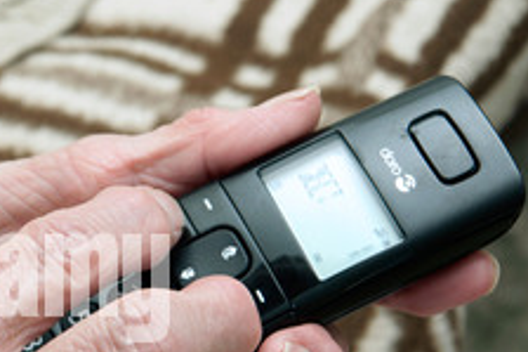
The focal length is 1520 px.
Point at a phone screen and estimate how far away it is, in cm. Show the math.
Pixel: (331, 206)
Edge pixels: (293, 154), (368, 258)
Size in the image = √((368 - 293)² + (258 - 154)²) = 128 px
Actual size ≈ 3.3 cm
Distance = focal length × actual size / size in the image = 1520 × 3.3 / 128 = 39.2 cm
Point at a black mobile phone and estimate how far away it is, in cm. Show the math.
Pixel: (345, 213)
Edge pixels: (24, 350), (505, 152)
Size in the image = √((505 - 24)² + (350 - 152)²) = 520 px
Actual size ≈ 13.1 cm
Distance = focal length × actual size / size in the image = 1520 × 13.1 / 520 = 38.3 cm
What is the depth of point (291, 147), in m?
0.396
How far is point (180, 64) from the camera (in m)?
0.518
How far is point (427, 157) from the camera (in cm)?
38.4
